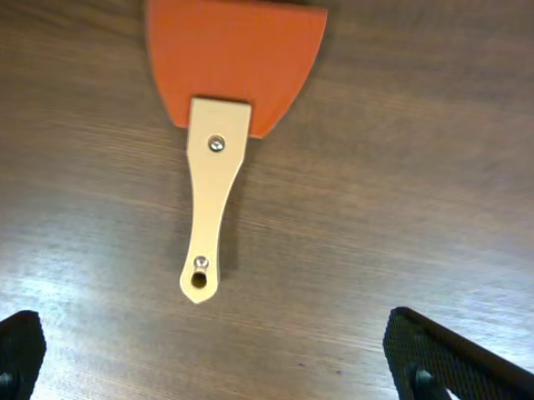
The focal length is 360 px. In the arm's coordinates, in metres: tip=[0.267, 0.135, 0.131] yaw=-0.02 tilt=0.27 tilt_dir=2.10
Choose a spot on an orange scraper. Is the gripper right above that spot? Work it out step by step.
Orange scraper: pixel (234, 48)
Where the gripper would land: (247, 204)
Offset right in the image ~ -0.009 m
Offset up in the image ~ 0.092 m
Image right, in the arm's axes = (cos(yaw), sin(yaw)) = (cos(-0.02), sin(-0.02)) = (1.000, -0.020)
Image up, in the arm's axes = (-sin(yaw), cos(yaw)) = (0.020, 1.000)
Move = offset right * image right + offset up * image up = -0.009 * (1.000, -0.020) + 0.092 * (0.020, 1.000) = (-0.007, 0.092) m
Target = tip + move = (0.267, 0.135) + (-0.007, 0.092) = (0.260, 0.227) m
Distance to move = sqrt((-0.007)**2 + 0.092**2) = 0.092 m
Lined up (within 0.02 m)? 0.092 >= 0.02, so no
